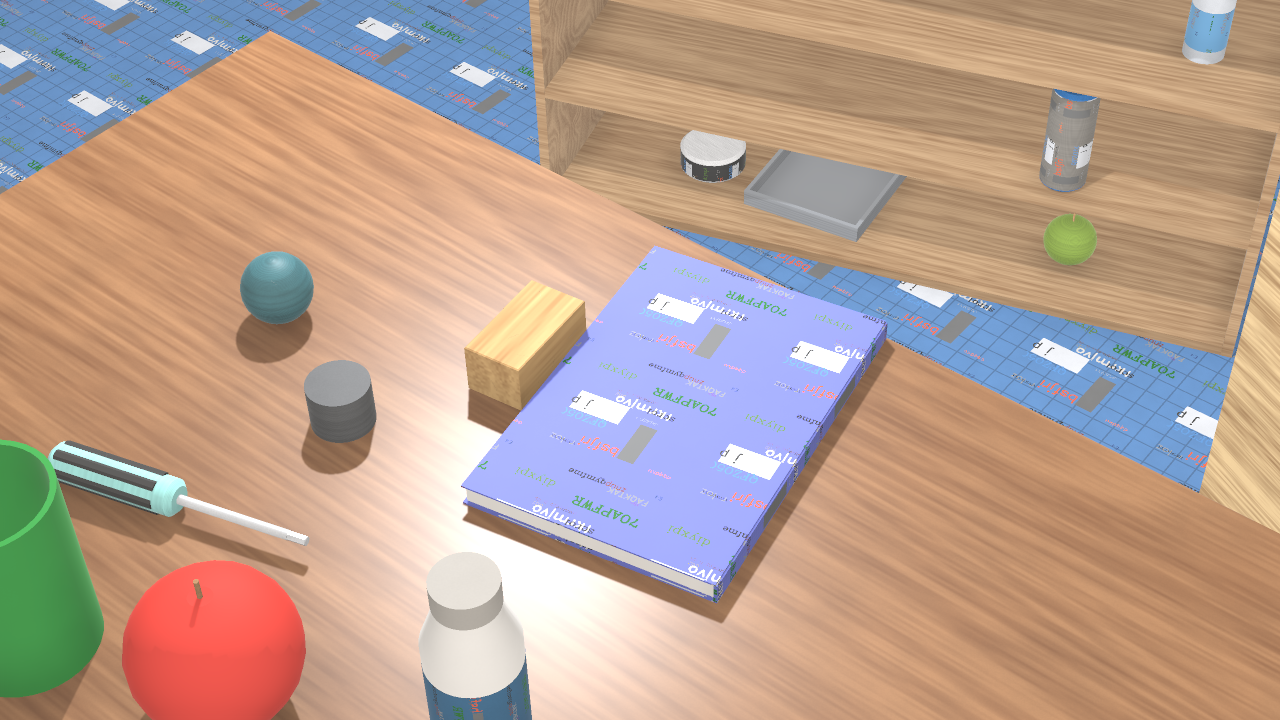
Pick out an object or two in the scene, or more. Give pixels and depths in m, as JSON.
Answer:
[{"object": "bottle", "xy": [472, 644], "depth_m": 0.769}, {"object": "screwdriver", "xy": [142, 487], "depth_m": 0.945}]

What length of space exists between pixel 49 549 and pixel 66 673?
0.076 m

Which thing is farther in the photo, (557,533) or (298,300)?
(298,300)

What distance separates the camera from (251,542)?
3.093ft

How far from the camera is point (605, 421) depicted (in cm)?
98.1

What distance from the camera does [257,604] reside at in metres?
0.827

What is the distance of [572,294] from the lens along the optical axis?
1.072 meters

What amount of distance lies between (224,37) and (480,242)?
1.775m

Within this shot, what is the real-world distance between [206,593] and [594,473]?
0.213 metres

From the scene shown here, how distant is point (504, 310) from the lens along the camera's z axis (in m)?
1.018

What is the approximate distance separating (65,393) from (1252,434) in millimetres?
1136

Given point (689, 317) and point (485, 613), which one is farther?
point (689, 317)

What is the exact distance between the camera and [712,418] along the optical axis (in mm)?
981

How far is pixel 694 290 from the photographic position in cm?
105.3

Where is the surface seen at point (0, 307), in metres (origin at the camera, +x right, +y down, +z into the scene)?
(-0.358, -0.029, 1.074)

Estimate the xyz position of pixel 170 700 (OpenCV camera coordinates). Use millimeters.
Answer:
(-199, 145, 815)

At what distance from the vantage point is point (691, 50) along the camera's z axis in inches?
94.88
